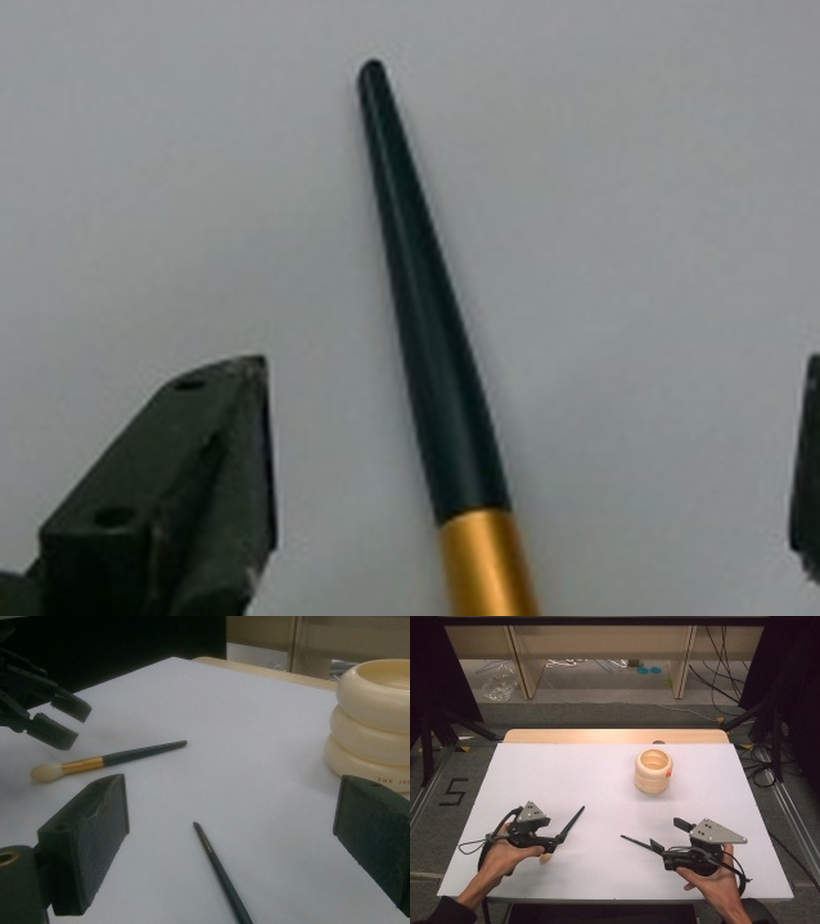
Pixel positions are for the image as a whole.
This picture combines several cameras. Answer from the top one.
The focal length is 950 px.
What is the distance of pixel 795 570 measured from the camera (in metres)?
0.152

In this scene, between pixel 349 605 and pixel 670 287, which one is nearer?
pixel 349 605

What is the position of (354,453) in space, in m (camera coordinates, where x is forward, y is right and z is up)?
(0.166, -0.010, -0.026)

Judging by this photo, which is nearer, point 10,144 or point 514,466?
point 514,466

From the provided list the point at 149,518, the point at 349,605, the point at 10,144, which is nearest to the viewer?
the point at 149,518

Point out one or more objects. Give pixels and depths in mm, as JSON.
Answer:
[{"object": "makeup brush", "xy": [465, 487], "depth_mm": 155}]

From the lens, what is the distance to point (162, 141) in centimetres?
20.7

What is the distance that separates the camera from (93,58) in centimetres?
22.1

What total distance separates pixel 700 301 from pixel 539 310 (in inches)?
1.24

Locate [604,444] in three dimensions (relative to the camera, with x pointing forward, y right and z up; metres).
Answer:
(0.165, 0.035, -0.024)

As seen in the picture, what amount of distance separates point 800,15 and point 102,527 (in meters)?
0.207

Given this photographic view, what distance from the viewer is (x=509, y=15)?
0.735 feet

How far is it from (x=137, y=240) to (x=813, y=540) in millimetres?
143

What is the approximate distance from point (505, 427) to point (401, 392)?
2.0cm

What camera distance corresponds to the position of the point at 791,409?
6.59 inches

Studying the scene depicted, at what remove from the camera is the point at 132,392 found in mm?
174

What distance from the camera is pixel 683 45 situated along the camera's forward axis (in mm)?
217

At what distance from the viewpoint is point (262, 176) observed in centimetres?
20.1
